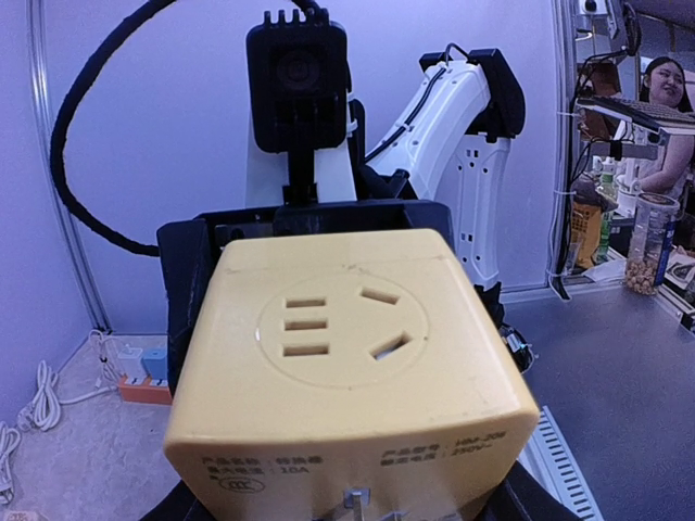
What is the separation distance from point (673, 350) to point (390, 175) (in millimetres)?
620

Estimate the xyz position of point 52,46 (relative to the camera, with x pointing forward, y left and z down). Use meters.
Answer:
(0.534, 0.609, -0.442)

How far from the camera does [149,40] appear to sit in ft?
1.817

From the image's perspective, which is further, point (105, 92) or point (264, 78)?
point (105, 92)

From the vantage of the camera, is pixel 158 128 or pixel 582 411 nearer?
pixel 582 411

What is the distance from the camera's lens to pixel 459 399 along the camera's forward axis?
51 millimetres

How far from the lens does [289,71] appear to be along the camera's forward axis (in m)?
0.122

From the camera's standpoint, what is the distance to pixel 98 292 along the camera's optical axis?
2.503 feet

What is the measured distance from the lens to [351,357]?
0.058 metres

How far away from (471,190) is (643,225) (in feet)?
1.673

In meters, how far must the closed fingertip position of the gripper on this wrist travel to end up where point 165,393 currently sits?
0.527

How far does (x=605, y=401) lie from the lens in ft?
1.433

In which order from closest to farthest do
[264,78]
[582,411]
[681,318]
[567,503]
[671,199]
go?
[264,78], [567,503], [582,411], [681,318], [671,199]

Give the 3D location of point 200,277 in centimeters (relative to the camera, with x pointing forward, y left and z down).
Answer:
(11.6, 4.7, 0.5)

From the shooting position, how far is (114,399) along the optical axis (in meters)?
0.527

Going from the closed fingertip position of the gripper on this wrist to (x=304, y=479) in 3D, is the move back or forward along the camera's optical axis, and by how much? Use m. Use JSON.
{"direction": "back", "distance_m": 0.043}

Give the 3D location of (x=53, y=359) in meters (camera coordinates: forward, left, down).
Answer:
(0.598, 0.597, 0.200)

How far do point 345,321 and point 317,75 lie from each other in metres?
0.097

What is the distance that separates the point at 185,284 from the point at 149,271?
2.394ft

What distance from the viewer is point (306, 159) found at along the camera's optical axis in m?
0.151

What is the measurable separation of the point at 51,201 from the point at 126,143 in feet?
0.736

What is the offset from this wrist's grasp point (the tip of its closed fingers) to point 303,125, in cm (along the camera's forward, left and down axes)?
(4.1, 1.8, -10.1)

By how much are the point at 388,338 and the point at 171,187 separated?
2.343 ft

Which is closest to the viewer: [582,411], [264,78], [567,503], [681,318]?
[264,78]

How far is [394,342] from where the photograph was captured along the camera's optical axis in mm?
62

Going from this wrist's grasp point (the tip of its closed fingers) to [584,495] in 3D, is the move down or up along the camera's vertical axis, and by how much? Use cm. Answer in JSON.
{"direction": "down", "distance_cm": 21.1}
